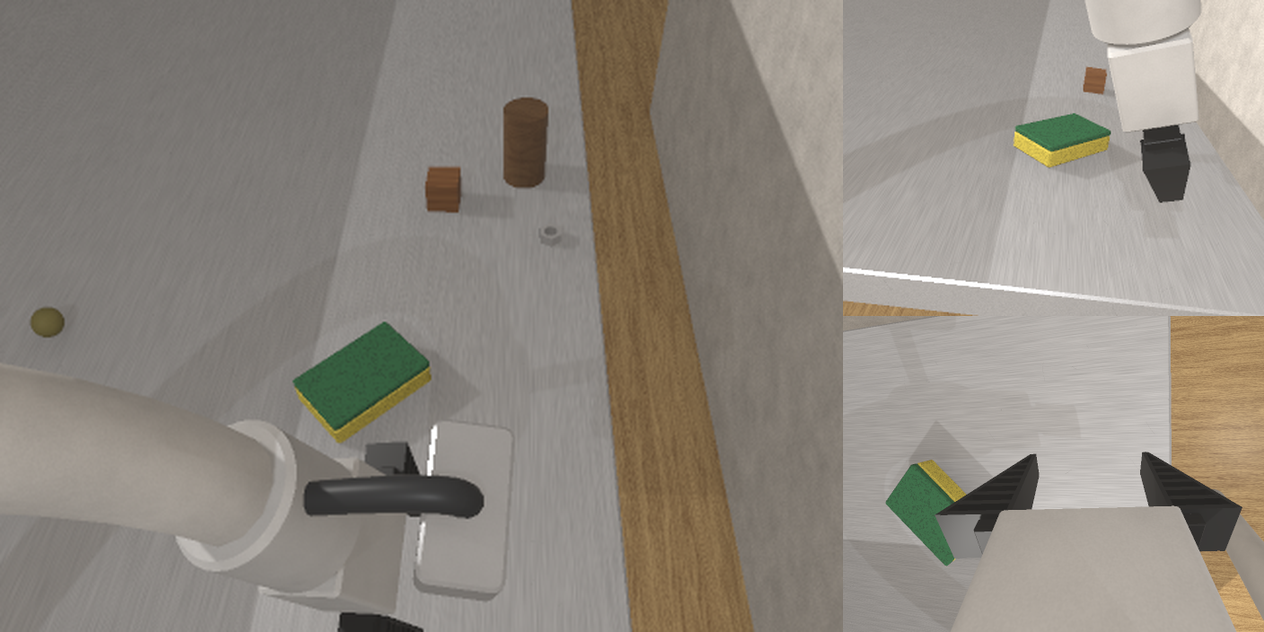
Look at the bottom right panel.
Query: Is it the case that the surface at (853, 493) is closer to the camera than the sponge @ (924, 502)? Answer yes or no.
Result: No
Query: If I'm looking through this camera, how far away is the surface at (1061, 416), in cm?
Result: 22.4
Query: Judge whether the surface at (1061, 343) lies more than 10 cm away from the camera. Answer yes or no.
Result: Yes
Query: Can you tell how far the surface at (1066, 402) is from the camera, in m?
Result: 0.219
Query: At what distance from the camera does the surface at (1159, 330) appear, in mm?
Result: 173
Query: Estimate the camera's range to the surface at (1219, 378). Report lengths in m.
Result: 0.748
